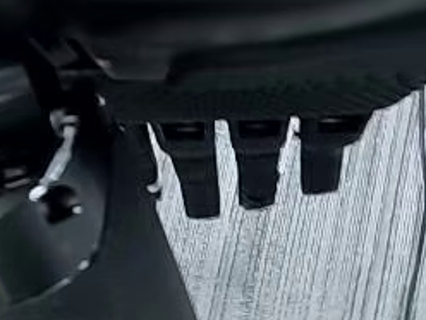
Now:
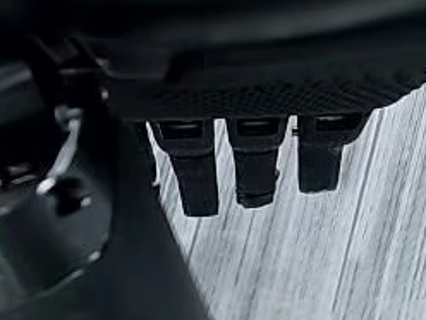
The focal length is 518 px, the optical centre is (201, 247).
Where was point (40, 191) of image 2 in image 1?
moved
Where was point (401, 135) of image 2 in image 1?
hidden
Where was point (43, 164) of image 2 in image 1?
on the gripper
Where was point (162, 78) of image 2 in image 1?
on the gripper
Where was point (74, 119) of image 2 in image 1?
on the gripper
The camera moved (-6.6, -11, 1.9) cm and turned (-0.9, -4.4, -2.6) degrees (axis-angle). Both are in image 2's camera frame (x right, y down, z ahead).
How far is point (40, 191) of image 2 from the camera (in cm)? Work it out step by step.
Same point in image 1: it moved, so can't triangulate
Estimated depth ≈ 6.4 cm
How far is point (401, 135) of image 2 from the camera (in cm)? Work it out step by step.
Same point in image 1: hidden, so can't triangulate
Estimated depth ≈ 59.4 cm
